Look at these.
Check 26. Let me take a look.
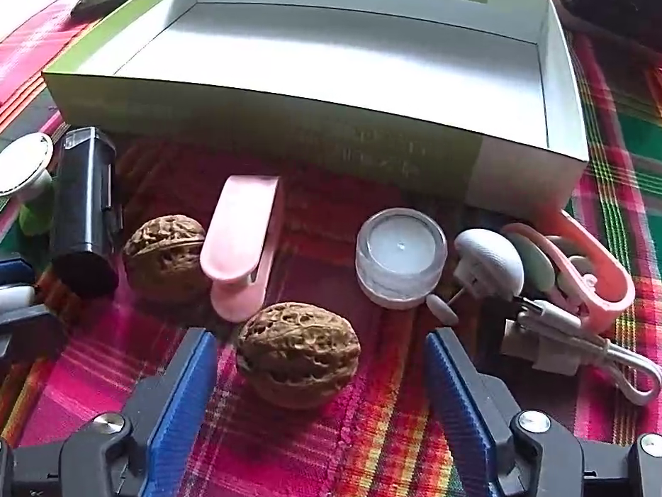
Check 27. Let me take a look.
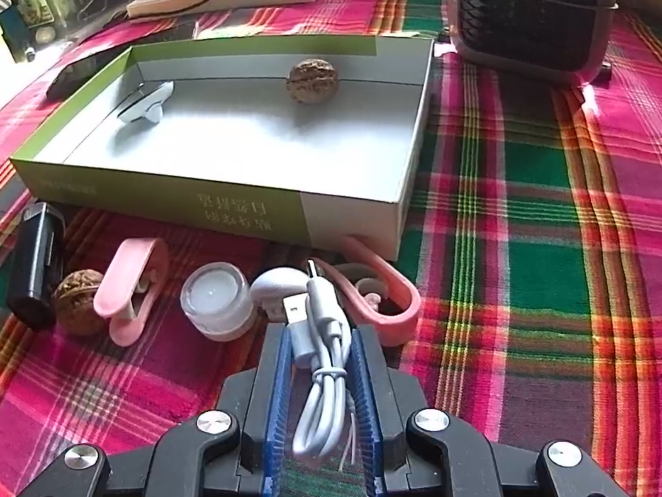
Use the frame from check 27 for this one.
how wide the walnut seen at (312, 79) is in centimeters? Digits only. 3.2
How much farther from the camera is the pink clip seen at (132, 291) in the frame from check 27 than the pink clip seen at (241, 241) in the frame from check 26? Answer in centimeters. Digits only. 3.8
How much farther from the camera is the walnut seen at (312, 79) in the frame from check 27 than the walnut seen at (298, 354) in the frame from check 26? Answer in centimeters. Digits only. 15.3
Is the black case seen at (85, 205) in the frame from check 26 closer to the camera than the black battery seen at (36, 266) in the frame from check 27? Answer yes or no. Yes.
